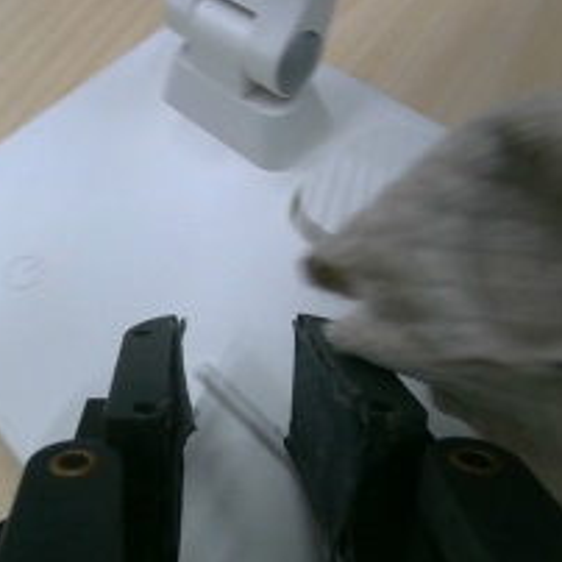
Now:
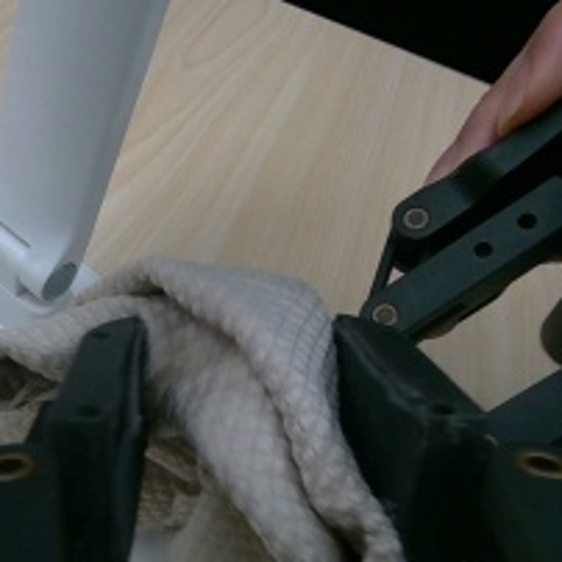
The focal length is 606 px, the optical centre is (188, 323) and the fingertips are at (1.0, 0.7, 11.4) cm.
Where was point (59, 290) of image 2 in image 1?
[300, 75]
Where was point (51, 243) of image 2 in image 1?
[284, 1]
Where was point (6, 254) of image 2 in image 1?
[226, 39]
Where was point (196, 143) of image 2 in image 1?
out of view
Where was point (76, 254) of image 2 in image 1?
[319, 19]
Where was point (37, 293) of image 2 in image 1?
[270, 84]
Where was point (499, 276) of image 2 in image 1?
out of view
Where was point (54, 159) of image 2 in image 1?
out of view
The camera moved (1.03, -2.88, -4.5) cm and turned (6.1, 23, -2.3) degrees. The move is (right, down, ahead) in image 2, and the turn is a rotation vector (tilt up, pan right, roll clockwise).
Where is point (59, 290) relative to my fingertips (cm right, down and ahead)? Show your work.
In image 1: (300, 75)
Lens distortion: small
With the camera's turn undone = (300, 75) rotated by (-6.1, -23, 2.3) degrees = (62, 147)
Shift in y = 147 - 290 = -143 px
Pixels from centre = 147 - 323 = -176 px
Depth = (focal length × move down - pixels from centre × move ahead) / shift = (606 × (-2.88) - (-176) × (-4.5)) / (-143) = (-1745.28 - 792) / (-143) = -2537.28 / (-143) = 17.7 cm
Right of the camera = (x - centre x) × depth / focal length = (59 - 188) × 17.7 / 606 = -3.8 cm
Down from the camera = (y - centre y) × depth / focal length = (290 - 323) × 17.7 / 606 = -1.0 cm
From the fingertips = (right, down, depth) - fingertips = (-3.8, -1.0, 17.7) - (1.0, 0.7, 11.4) = (-4.8, -1.7, 6.3) cm
Between the fingers? no
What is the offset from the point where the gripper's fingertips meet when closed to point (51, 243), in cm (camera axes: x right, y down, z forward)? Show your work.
In image 1: (284, 1)
Lens distortion: small
With the camera's turn undone = (284, 1) rotated by (-6.1, -23, 2.3) degrees = (49, 75)
Shift in y = 75 - 243 = -168 px
Pixels from centre = 75 - 323 = -248 px
Depth = (focal length × move down - pixels from centre × move ahead) / shift = (606 × (-2.88) - (-248) × (-4.5)) / (-168) = (-1745.28 - 1116) / (-168) = -2861.28 / (-168) = 17.0 cm
Right of the camera = (x - centre x) × depth / focal length = (51 - 188) × 17.0 / 606 = -3.8 cm
Down from the camera = (y - centre y) × depth / focal length = (243 - 323) × 17.0 / 606 = -2.2 cm
From the fingertips = (right, down, depth) - fingertips = (-3.8, -2.2, 17.0) - (1.0, 0.7, 11.4) = (-4.8, -2.9, 5.6) cm
Between the fingers? no
